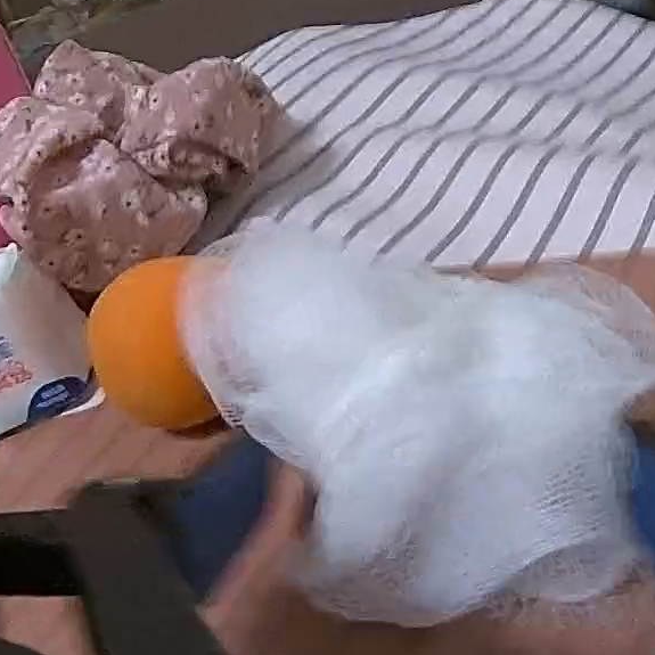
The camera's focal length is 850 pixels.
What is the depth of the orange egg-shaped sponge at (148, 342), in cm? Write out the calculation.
Real size ≈ 3.8 cm
Edge pixels: (139, 265), (159, 428)
Apparent size = sqrt((159 - 139)^2 + (428 - 265)^2) = 164 px
Depth = focal length * real size / apparent size = 850 * 3.8 / 164 = 19.7 cm
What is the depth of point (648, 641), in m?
0.132
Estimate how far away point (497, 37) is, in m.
0.350
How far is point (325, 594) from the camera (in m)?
0.131
